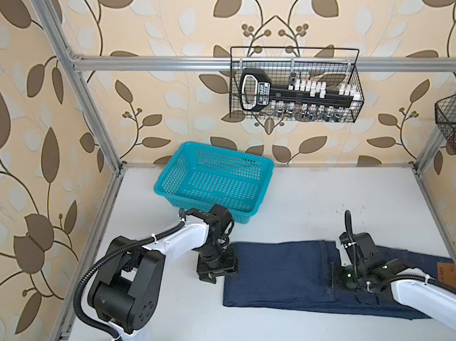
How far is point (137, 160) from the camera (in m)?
1.254
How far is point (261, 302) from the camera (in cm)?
88.7
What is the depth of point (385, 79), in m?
0.986
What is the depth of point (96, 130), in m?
1.121
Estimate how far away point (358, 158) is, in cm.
124.8
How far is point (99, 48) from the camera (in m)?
0.916
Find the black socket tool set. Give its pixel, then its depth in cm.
(295, 98), 86.0 cm
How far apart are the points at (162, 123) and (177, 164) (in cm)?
15.3
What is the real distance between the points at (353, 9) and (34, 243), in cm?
102.4
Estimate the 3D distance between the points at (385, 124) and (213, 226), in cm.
77.3
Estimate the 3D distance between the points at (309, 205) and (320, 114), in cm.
34.2
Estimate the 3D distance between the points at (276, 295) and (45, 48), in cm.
94.0
